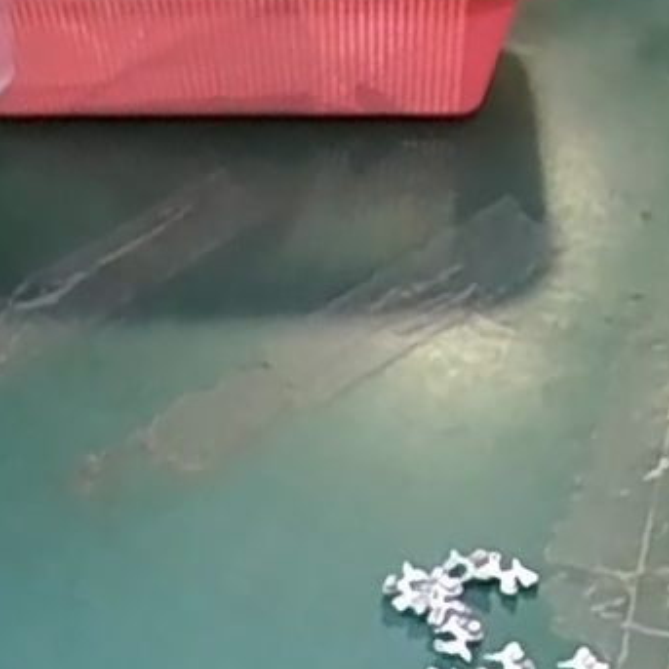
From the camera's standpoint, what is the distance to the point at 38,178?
21.18 inches

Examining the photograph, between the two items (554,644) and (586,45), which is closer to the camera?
(554,644)

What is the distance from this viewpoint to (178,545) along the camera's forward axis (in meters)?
0.379

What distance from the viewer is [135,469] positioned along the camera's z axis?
40.8 cm

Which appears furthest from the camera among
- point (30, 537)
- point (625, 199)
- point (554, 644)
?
point (625, 199)

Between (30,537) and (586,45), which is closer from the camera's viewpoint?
(30,537)

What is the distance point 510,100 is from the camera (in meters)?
0.601

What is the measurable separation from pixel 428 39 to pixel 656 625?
278 millimetres

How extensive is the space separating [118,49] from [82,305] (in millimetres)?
139

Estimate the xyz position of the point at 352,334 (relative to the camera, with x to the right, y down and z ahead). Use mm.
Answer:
(6, 0, 454)

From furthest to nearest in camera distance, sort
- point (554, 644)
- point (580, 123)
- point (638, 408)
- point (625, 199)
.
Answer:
point (580, 123) → point (625, 199) → point (638, 408) → point (554, 644)

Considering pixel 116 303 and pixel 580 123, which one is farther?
pixel 580 123

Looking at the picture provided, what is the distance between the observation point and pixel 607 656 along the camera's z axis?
1.116ft

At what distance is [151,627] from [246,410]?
0.099m

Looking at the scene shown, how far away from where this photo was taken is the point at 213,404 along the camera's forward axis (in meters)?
0.431

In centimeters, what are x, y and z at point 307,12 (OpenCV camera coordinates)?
(-1.2, -13.5, 52.4)

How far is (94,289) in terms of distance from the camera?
1.579 feet

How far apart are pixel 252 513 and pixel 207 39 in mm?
242

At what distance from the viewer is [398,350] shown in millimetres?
442

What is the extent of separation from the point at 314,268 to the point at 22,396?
12.8 centimetres

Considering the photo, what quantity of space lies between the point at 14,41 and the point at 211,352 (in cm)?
19.1

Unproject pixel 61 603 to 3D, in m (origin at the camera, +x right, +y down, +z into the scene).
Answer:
(-0.081, 0.080, 0.357)

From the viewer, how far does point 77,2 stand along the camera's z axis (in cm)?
53.2
